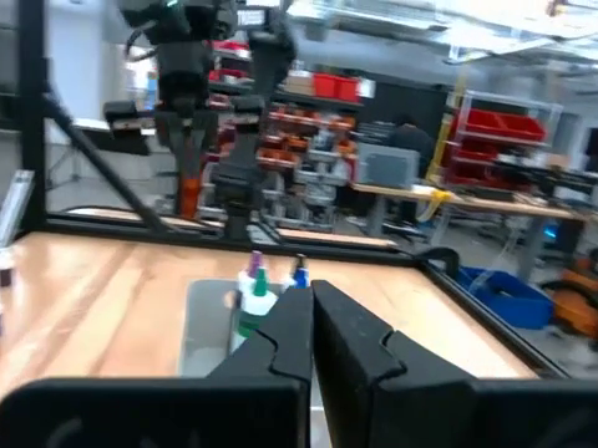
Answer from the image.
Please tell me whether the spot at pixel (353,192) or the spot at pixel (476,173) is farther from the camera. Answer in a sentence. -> Seen from the camera, of the spot at pixel (353,192) and the spot at pixel (476,173) the further one is the spot at pixel (476,173).
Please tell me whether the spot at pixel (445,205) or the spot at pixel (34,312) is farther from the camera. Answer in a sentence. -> Seen from the camera, of the spot at pixel (445,205) and the spot at pixel (34,312) the further one is the spot at pixel (445,205).
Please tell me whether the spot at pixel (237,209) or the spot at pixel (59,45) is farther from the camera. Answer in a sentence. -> Seen from the camera, of the spot at pixel (237,209) and the spot at pixel (59,45) the further one is the spot at pixel (59,45).
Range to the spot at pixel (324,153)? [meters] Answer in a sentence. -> The range from the camera to the spot at pixel (324,153) is 2.2 m.
